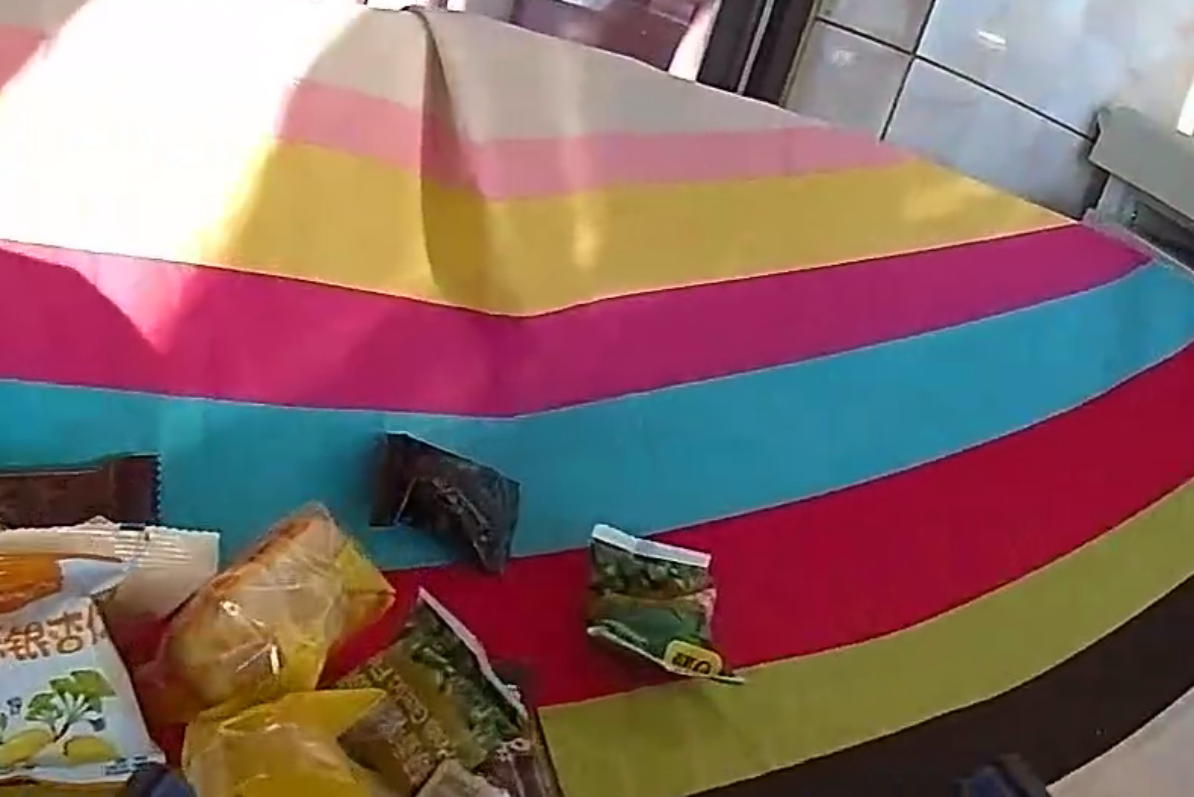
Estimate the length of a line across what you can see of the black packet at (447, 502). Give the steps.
Physical span ≈ 5.1 cm
Opposite edges: (377, 471), (514, 531)
Span in pixels = √((514 − 377)² + (531 − 471)²) = 150 px
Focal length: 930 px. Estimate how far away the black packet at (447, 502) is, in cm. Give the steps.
Distance from the camera = focal length × physical span / span in pixels = 930 × 5.1 / 150 = 31.6 cm
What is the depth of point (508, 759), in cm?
22.8
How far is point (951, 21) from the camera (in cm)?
50.5
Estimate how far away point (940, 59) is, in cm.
52.1
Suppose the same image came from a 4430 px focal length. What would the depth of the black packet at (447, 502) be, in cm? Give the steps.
Distance from the camera = focal length × physical span / span in pixels = 4430 × 5.1 / 150 = 150.6 cm
